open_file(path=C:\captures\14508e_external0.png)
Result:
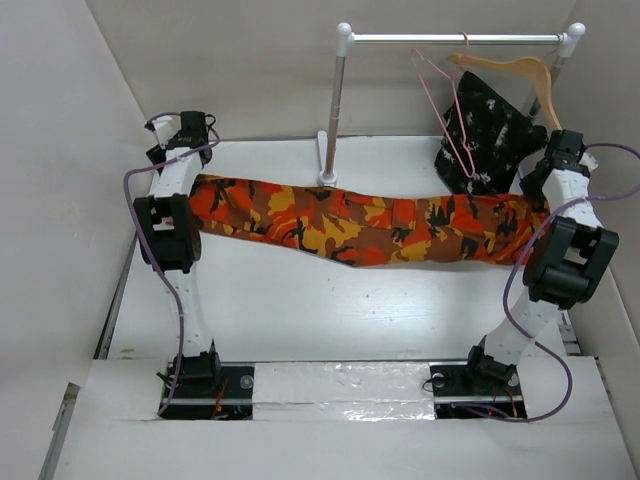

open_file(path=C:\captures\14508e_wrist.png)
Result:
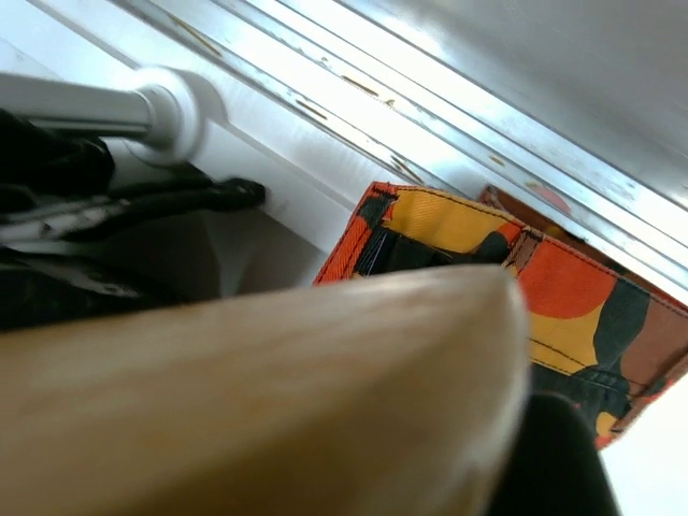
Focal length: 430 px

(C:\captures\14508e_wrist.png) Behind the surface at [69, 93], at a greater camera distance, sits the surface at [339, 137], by 3 inches.
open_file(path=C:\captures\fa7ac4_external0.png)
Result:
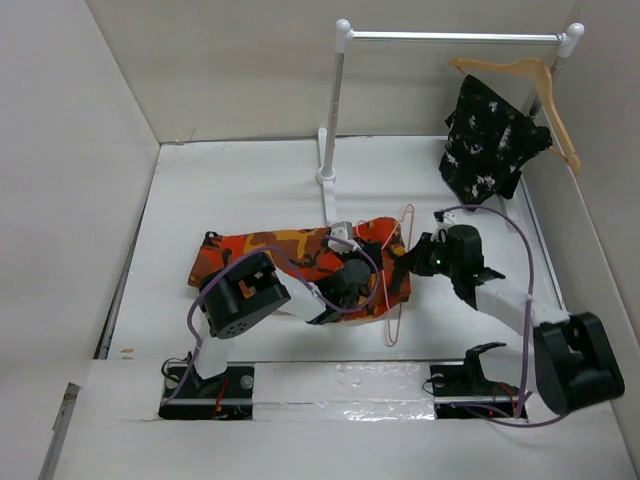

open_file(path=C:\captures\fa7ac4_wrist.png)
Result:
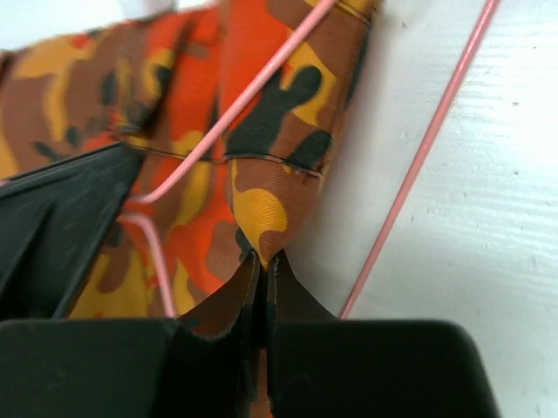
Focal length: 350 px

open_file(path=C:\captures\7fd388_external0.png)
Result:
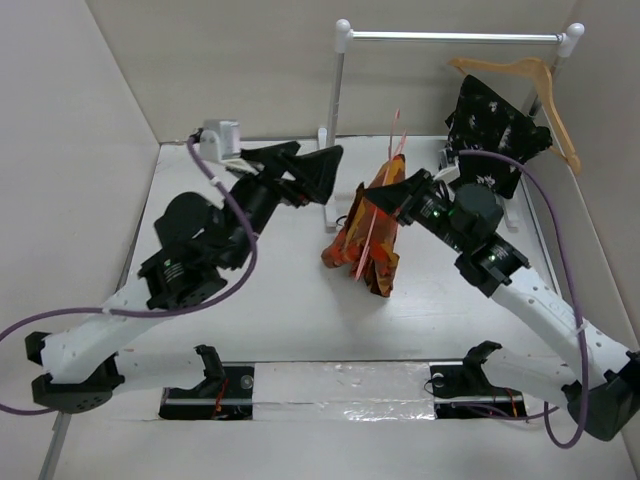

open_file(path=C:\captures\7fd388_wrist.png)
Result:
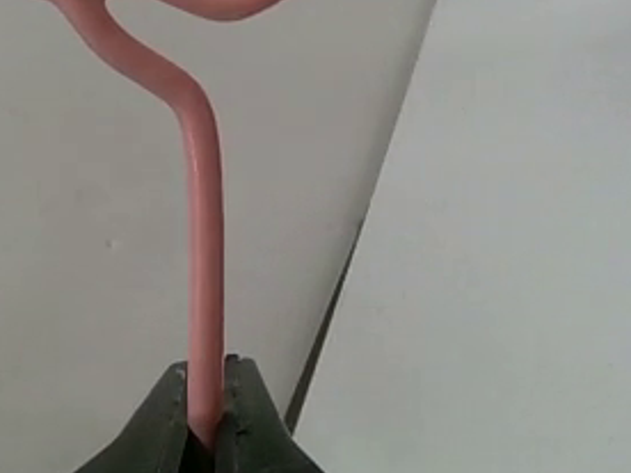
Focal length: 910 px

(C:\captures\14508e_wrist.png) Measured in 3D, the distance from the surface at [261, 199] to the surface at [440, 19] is 6 inches.
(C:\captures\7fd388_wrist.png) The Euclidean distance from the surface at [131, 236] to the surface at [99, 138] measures 3 inches.
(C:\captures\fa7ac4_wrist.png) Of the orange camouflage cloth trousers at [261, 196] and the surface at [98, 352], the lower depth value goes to the surface at [98, 352].
